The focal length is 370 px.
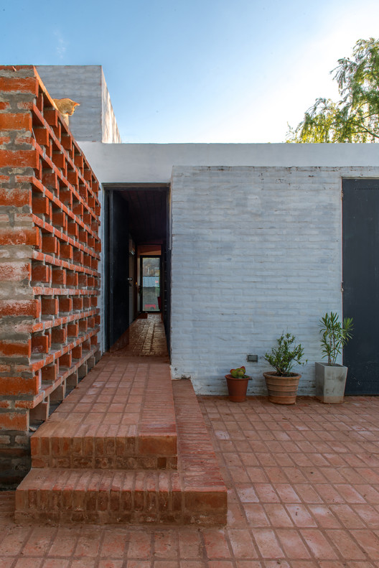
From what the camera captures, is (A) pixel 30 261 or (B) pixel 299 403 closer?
(A) pixel 30 261

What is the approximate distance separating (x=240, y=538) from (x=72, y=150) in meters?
3.21

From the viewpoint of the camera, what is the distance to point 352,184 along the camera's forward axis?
4.94 meters

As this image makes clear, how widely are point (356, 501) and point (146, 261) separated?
13.0 m

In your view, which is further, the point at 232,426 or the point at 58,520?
the point at 232,426

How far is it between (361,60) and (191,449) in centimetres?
1606

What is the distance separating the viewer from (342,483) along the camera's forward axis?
2.62 meters

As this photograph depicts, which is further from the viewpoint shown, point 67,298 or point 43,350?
point 67,298

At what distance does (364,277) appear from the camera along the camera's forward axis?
495cm

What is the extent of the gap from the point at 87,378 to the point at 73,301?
0.88 metres

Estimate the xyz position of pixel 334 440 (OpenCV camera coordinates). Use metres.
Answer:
(1.32, 1.42, 3.39)

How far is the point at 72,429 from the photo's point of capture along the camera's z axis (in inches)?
98.0

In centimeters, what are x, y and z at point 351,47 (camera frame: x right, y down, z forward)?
(609, -889, 1406)

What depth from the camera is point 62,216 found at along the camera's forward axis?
9.78ft

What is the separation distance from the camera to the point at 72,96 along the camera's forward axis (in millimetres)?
8164

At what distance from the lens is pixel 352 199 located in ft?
16.2

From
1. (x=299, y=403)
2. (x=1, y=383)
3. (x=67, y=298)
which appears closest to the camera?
(x=1, y=383)

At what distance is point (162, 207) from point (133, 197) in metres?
1.06

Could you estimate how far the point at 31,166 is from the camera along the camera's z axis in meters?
2.36

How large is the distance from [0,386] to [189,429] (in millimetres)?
1512

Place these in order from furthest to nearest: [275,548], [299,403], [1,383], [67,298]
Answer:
[299,403]
[67,298]
[1,383]
[275,548]

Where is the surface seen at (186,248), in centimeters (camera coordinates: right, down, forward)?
(-4, -45, 479)

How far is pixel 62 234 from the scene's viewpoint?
2.97m
